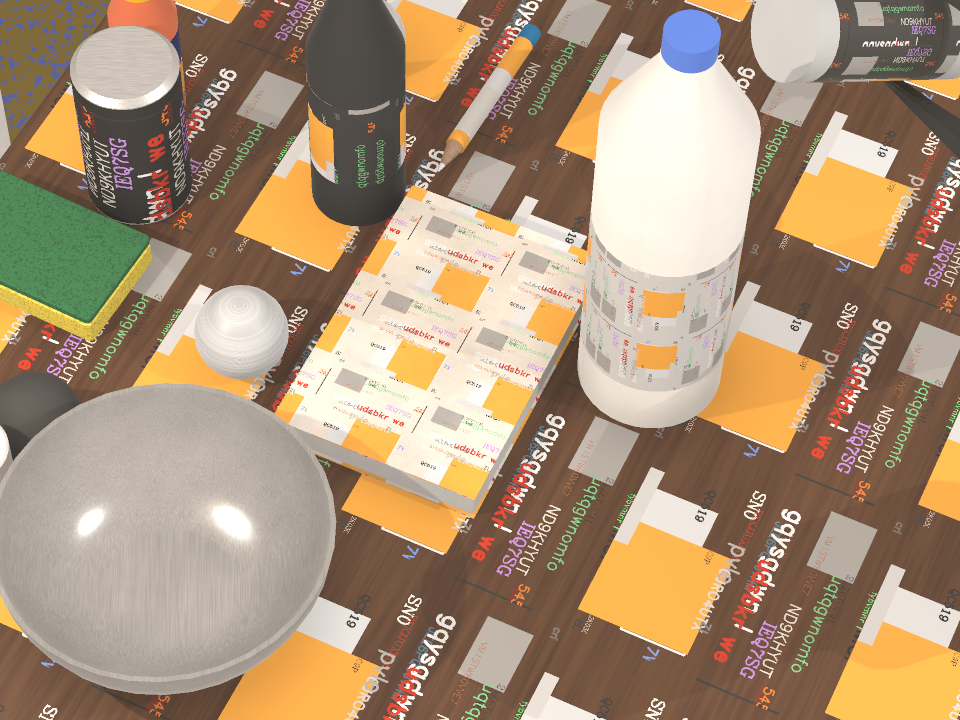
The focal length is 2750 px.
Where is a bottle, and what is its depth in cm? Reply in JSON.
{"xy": [666, 230], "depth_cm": 149.5}
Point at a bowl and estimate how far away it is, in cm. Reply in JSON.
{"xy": [164, 537], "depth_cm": 160.3}
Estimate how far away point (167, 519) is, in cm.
160.8
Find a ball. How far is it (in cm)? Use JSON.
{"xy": [241, 332], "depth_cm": 162.8}
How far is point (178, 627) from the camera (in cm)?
157.0
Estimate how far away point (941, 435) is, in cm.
165.9
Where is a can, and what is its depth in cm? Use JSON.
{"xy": [132, 123], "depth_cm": 164.9}
